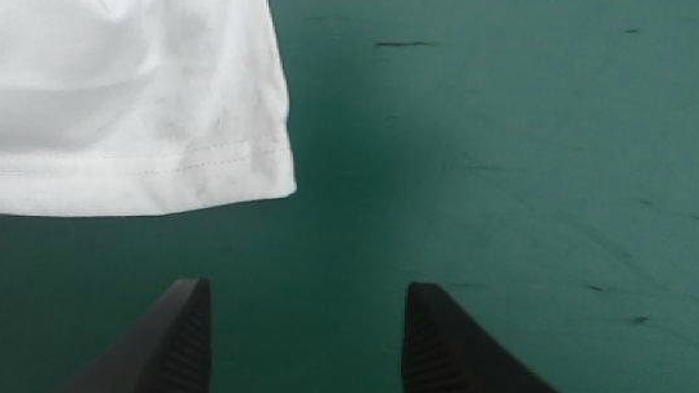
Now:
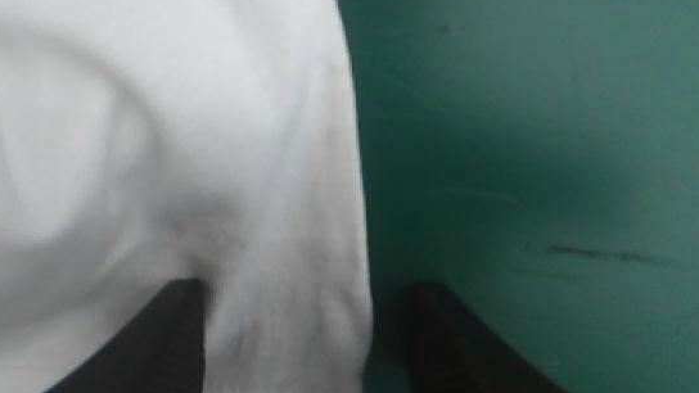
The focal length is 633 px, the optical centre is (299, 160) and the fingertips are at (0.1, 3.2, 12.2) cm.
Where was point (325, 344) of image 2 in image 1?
[263, 108]
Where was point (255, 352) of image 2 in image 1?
[226, 125]
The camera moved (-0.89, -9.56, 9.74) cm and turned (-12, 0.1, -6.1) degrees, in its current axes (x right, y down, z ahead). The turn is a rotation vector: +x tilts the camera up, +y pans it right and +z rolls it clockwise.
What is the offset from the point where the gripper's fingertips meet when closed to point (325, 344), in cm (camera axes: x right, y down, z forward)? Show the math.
In image 1: (263, 108)
Lens distortion: small
With the camera's turn undone = (263, 108) rotated by (12, -0.1, 6.1) degrees = (274, -33)
Shift in y = -33 - 344 = -377 px
Pixels from centre = -33 - 160 = -193 px
Depth = (focal length * move down - pixels from centre * move ahead) / shift = (633 * (-9.56) - (-193) * 9.74) / (-377) = (-6051.48 - (-1879.82)) / (-377) = -4171.66 / (-377) = 11.1 cm
Right of the camera = (x - centre x) * depth / focal length = (325 - 299) * 11.1 / 633 = 0.5 cm
Down from the camera = (y - centre y) * depth / focal length = (344 - 160) * 11.1 / 633 = 3.2 cm
Offset = (right, down, depth) - fingertips = (0.5, 3.2, 11.1) - (0.1, 3.2, 12.2) = (0.4, 0.0, -1.1) cm
Is that point where the fingertips would close? yes
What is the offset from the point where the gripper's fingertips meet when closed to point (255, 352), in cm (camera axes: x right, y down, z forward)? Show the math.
In image 1: (226, 125)
Lens distortion: small
With the camera's turn undone = (226, 125) rotated by (12, -0.1, 6.1) degrees = (234, -19)
Shift in y = -19 - 352 = -371 px
Pixels from centre = -19 - 160 = -179 px
Depth = (focal length * move down - pixels from centre * move ahead) / shift = (633 * (-9.56) - (-179) * 9.74) / (-371) = (-6051.48 - (-1743.46)) / (-371) = -4308.02 / (-371) = 11.6 cm
Right of the camera = (x - centre x) * depth / focal length = (255 - 299) * 11.6 / 633 = -0.8 cm
Down from the camera = (y - centre y) * depth / focal length = (352 - 160) * 11.6 / 633 = 3.5 cm
Offset = (right, down, depth) - fingertips = (-0.8, 3.5, 11.6) - (0.1, 3.2, 12.2) = (-0.9, 0.3, -0.6) cm
Is that point where the fingertips would close? yes
